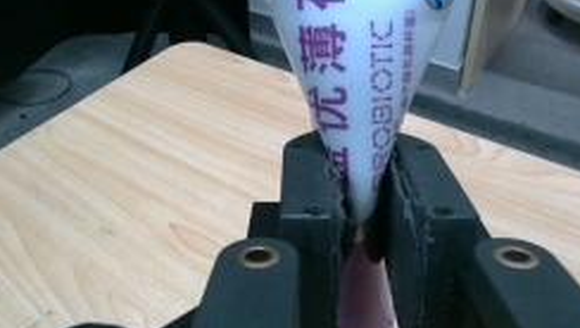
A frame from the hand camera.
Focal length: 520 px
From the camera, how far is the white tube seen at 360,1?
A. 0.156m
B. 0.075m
B
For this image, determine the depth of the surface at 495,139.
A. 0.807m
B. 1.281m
B
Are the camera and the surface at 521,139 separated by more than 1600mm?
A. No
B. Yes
A
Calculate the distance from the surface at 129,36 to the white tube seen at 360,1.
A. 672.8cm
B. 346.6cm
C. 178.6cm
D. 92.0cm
C
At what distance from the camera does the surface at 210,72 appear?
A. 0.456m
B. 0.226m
A
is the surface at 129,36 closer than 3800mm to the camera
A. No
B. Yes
B
